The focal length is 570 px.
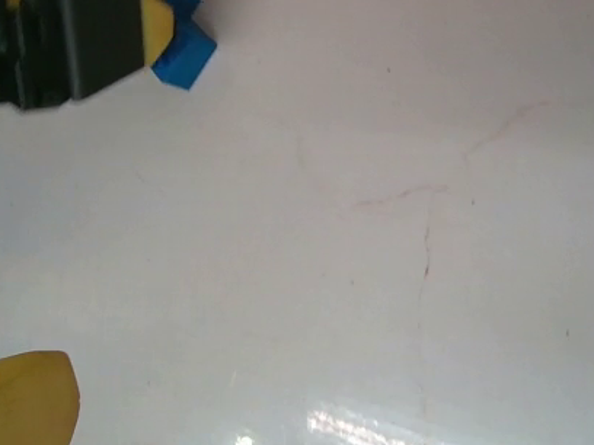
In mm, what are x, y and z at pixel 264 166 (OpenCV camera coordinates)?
(-16, -29, 292)

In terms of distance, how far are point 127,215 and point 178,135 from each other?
0.061 metres

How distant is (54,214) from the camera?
1.303 feet

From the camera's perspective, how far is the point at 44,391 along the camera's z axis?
92mm

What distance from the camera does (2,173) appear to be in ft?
1.443

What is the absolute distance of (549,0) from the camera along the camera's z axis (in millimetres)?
210

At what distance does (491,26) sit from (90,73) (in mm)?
174

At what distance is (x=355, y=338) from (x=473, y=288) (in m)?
0.060

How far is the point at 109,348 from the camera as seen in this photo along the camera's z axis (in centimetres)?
35.7

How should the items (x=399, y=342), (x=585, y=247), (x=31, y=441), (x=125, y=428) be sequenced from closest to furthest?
1. (x=31, y=441)
2. (x=585, y=247)
3. (x=399, y=342)
4. (x=125, y=428)

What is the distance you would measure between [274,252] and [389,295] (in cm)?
6.6

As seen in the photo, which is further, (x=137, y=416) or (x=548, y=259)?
(x=137, y=416)

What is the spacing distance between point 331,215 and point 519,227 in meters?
0.087

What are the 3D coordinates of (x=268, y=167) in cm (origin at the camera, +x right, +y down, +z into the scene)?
(-1.4, -2.8, 29.0)

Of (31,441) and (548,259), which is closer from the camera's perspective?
(31,441)

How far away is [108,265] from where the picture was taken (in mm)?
362

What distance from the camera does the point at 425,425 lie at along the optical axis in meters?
0.237

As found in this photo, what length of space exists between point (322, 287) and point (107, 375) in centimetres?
16.4

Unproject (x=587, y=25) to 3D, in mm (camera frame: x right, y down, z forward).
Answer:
(110, -74, 201)

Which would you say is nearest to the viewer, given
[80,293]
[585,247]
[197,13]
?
[585,247]

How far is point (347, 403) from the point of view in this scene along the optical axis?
0.260 metres

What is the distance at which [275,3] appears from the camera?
0.291 m

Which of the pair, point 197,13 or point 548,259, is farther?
point 197,13
